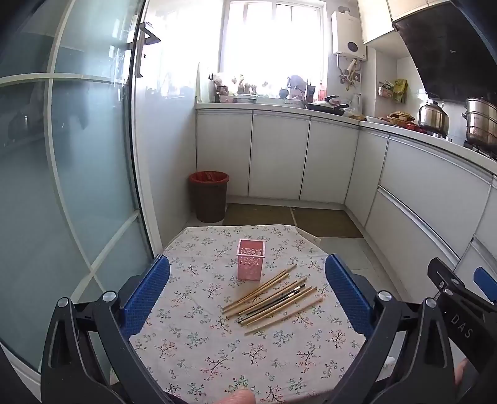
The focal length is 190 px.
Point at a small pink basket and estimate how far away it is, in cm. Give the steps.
Location: (249, 268)
Edge pixels: (237, 258), (263, 261)
Apparent span = √((263 - 237)² + (261 - 258)²) = 26 px
Physical span ≈ 6.9 cm
Distance from the camera = focal length · physical span / apparent span = 190 · 6.9 / 26 = 50.4 cm
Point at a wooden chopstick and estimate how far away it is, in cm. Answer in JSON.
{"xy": [278, 320], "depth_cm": 41.2}
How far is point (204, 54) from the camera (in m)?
1.130
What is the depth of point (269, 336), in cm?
37.4
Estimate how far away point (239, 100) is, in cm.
151.2
